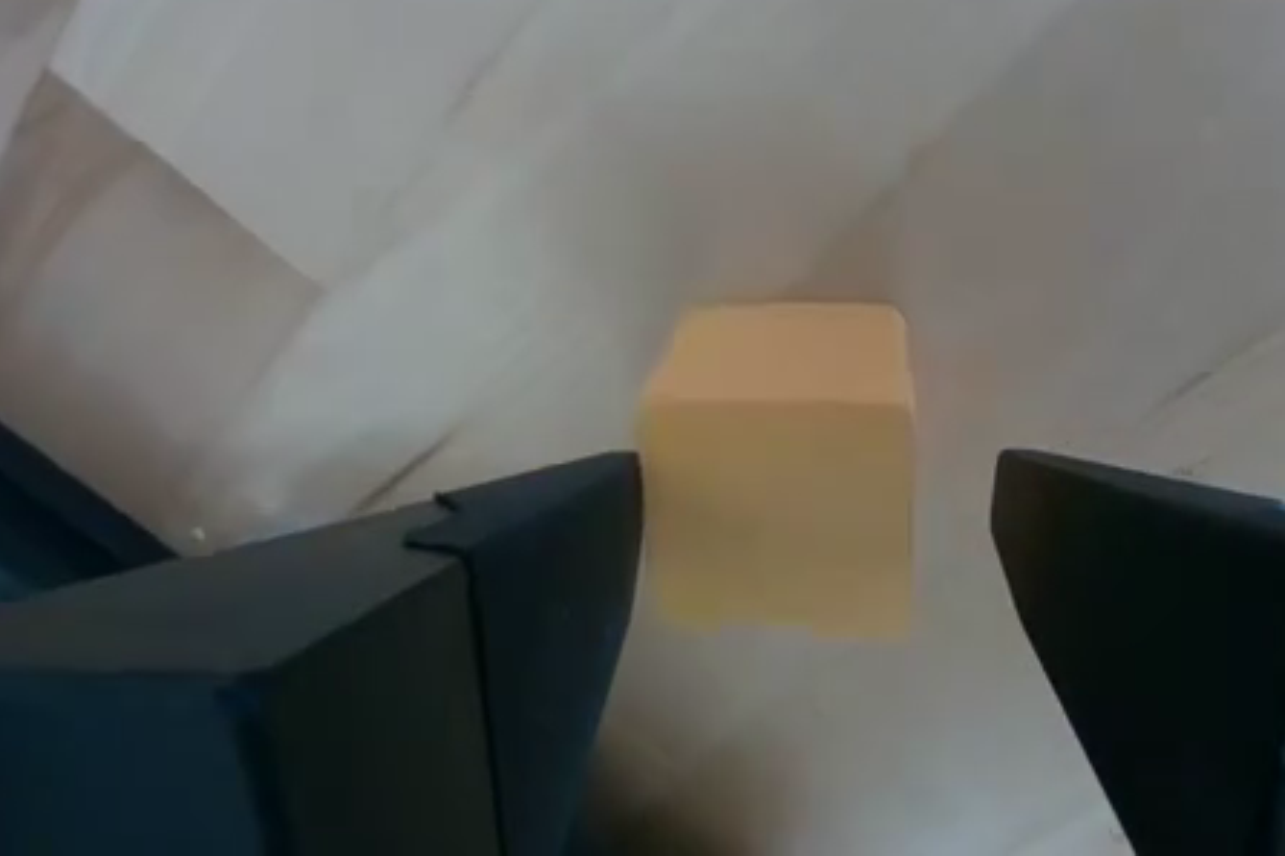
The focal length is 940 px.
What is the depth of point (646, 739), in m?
0.147
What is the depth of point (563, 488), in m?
0.080
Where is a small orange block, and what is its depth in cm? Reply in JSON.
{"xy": [779, 497], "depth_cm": 9.6}
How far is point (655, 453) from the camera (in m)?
0.098
